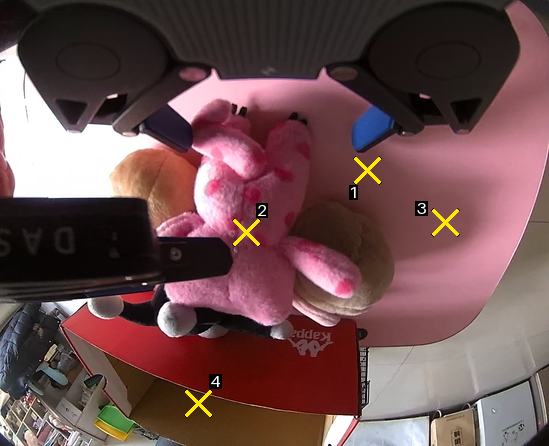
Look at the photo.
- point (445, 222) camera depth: 17cm
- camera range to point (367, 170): 17cm
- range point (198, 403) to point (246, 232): 38cm
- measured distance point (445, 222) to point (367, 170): 8cm
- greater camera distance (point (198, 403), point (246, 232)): point (198, 403)
